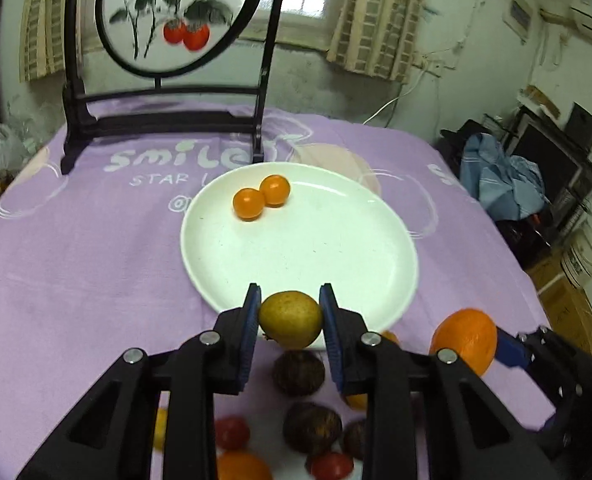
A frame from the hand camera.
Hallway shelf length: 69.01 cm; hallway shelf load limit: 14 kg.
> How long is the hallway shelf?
69.01 cm
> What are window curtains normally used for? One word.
Shading
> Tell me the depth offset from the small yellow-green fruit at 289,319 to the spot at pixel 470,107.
~91.5cm
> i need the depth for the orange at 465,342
~10.3cm
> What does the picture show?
A gripper holds a small yellowish-brown fruit near a white plate with two small orange fruits on a purple tablecloth.
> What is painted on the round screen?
It shows red fruit with dark leaves and stems.
